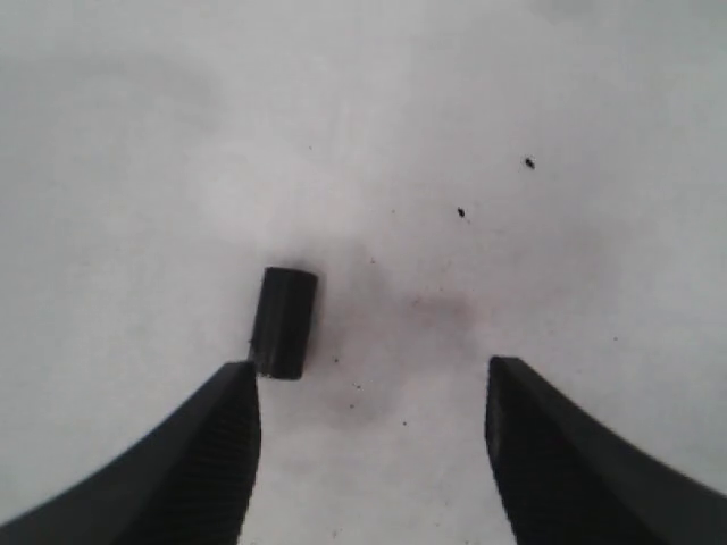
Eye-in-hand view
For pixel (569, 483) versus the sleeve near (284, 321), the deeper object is the sleeve near (284, 321).
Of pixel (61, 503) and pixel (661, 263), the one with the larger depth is pixel (661, 263).
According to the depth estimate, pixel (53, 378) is 178 mm from the camera.
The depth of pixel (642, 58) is 207 mm.
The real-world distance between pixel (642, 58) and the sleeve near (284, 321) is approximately 160 mm.
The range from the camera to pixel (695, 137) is 203 mm.
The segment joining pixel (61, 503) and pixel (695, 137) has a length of 217 mm.
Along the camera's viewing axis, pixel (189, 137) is 193 mm out.
